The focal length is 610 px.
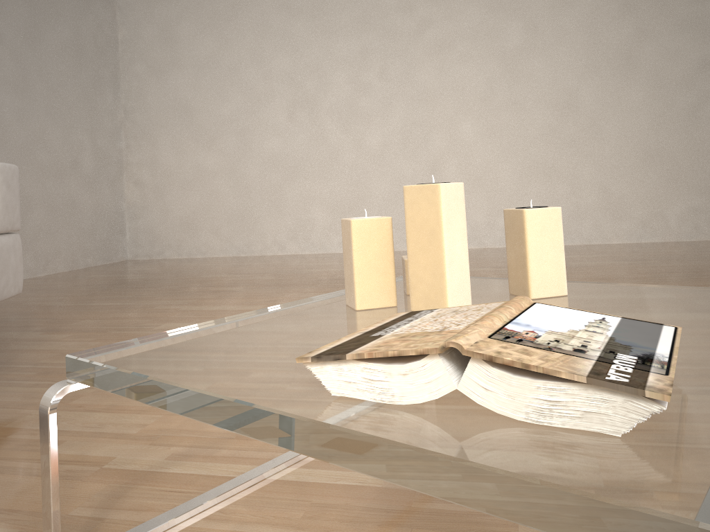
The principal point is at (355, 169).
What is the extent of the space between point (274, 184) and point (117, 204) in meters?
1.37

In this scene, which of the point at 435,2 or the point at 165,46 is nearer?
the point at 435,2

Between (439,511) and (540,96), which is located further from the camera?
(540,96)

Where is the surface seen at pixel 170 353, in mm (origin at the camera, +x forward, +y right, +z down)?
(708, -215, 216)

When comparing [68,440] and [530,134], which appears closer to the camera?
[68,440]

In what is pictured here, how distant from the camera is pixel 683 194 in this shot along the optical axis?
404 centimetres

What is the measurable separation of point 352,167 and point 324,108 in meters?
0.52

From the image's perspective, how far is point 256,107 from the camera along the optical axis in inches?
192

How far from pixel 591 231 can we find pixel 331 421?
13.4ft

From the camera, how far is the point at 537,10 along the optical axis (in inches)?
170

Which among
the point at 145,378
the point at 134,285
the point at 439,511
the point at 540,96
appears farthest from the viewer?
the point at 540,96

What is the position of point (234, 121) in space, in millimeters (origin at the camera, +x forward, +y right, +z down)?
(4916, -980, -384)

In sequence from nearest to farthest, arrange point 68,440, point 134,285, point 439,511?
1. point 439,511
2. point 68,440
3. point 134,285

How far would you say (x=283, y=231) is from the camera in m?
4.78

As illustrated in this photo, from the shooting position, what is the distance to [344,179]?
15.3ft

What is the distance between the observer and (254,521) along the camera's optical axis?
802 millimetres

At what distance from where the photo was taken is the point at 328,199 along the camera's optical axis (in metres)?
4.69

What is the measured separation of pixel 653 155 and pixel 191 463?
3.90 m

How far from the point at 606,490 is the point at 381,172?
4.25 metres

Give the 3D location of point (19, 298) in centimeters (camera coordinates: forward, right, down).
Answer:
(310, -171, 66)

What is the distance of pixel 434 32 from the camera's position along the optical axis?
4.51 meters

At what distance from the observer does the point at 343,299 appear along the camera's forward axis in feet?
3.33

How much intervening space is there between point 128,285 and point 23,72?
1843 mm
